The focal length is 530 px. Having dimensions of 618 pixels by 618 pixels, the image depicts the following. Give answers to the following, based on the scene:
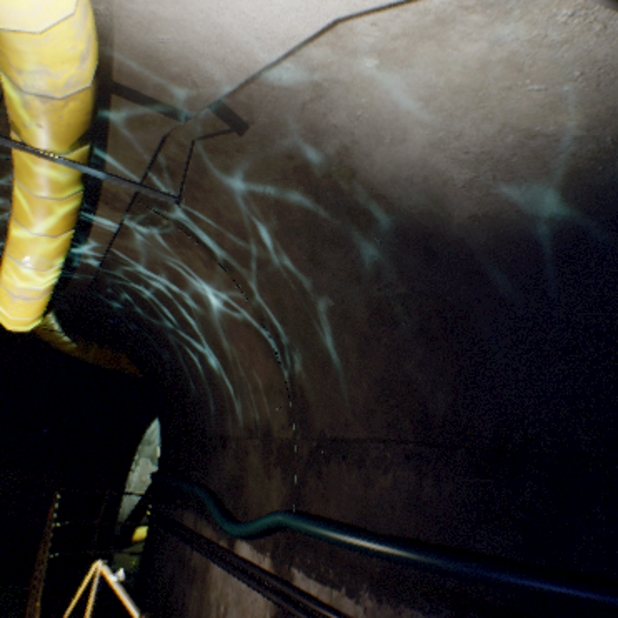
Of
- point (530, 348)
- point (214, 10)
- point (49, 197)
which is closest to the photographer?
point (214, 10)

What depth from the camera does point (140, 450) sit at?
52.2ft

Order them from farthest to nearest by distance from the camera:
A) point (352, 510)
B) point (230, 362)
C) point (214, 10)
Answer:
point (230, 362) → point (352, 510) → point (214, 10)

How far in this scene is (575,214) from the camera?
2497mm

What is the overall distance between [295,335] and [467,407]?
157 centimetres

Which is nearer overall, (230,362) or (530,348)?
(530,348)

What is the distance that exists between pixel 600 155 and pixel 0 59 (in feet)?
8.69

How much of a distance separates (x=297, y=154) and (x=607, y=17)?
64.8 inches

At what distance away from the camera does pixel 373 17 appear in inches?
86.9

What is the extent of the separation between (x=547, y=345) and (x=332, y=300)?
140 centimetres

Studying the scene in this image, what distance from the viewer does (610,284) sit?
256 cm

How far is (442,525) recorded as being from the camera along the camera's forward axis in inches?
123

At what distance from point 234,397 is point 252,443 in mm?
594

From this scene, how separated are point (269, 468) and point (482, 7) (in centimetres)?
410

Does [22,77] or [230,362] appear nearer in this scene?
[22,77]

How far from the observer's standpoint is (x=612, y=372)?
2.65 meters

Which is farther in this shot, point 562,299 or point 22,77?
point 562,299

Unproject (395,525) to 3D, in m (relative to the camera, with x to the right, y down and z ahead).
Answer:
(0.54, 1.32, 3.33)

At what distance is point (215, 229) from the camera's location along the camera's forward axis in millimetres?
4136

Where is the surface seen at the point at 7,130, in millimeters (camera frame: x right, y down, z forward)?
(-1996, -1190, 3564)

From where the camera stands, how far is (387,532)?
11.0ft

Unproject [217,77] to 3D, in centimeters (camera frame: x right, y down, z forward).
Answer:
(-45, -115, 259)

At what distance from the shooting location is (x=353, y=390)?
370 cm
